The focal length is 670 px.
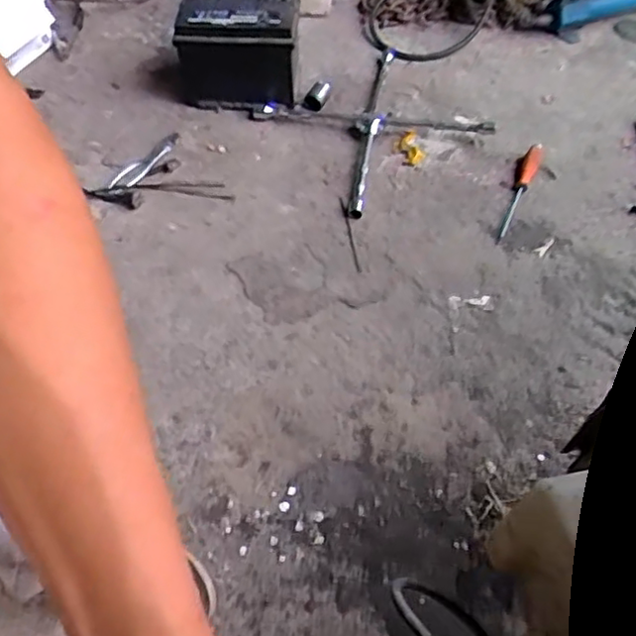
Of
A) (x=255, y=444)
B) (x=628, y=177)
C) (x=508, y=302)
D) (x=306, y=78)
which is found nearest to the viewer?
(x=255, y=444)

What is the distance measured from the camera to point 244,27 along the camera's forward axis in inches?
54.09

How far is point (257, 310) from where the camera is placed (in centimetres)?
117.1

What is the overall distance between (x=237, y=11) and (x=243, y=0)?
2.55 inches

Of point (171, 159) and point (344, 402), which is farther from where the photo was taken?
point (171, 159)

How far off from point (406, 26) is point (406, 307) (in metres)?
0.846

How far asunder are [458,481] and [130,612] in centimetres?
84.4

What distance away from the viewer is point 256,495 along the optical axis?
981 millimetres

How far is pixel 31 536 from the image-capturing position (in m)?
0.201

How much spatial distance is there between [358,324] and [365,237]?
20.7 centimetres

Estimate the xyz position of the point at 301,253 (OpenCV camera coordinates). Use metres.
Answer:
(-0.031, -0.125, 1.279)

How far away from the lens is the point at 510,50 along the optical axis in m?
1.490

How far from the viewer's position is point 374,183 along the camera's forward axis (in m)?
1.359

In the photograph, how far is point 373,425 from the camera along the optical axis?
3.442 feet

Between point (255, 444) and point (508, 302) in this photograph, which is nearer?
point (255, 444)

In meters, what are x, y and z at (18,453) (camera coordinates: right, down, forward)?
(-0.089, 0.040, 0.198)

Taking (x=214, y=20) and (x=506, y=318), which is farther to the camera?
(x=214, y=20)

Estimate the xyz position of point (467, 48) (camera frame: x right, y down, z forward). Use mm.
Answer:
(337, -609, 1502)

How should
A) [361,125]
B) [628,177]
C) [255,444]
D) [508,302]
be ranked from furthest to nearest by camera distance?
[361,125]
[628,177]
[508,302]
[255,444]

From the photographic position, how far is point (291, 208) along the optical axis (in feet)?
4.292

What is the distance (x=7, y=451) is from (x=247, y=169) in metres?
1.252

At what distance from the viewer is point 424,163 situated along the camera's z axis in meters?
1.364

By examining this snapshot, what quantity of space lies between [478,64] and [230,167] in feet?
1.932
